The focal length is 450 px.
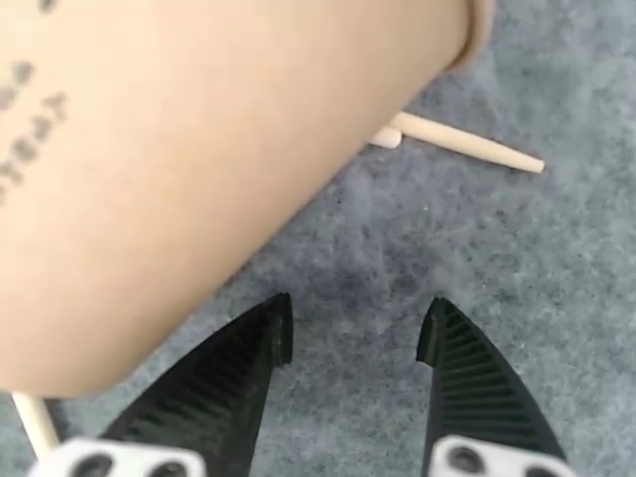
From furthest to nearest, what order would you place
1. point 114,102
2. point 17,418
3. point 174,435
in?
point 17,418, point 174,435, point 114,102

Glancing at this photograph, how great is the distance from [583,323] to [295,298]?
0.312ft

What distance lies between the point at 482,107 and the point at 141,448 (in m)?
0.122

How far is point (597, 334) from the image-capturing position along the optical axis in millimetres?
149

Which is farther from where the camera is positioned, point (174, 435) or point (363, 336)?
point (363, 336)

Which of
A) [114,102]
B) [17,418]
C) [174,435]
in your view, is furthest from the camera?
[17,418]

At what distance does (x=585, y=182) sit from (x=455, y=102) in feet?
0.163

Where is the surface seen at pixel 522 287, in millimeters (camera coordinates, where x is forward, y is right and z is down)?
(143, 66, 17)

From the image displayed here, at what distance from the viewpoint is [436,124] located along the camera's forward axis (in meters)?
0.129

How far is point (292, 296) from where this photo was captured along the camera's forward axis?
0.435 ft

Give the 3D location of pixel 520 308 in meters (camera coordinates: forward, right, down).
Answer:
(0.144, 0.066, 0.024)

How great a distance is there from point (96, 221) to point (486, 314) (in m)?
0.119

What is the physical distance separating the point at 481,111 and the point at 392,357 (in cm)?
7.8

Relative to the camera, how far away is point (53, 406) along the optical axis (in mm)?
125

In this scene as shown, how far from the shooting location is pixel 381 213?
134 millimetres

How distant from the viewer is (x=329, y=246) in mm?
133

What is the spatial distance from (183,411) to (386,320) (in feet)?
0.229

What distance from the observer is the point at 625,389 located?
153 millimetres

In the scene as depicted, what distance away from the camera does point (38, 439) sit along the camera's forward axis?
123mm

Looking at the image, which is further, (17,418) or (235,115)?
(17,418)

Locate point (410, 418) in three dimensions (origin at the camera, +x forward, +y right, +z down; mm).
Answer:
(143, 31, 58)

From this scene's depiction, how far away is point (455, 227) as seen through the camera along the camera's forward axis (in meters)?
0.137

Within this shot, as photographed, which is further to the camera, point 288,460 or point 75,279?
point 288,460
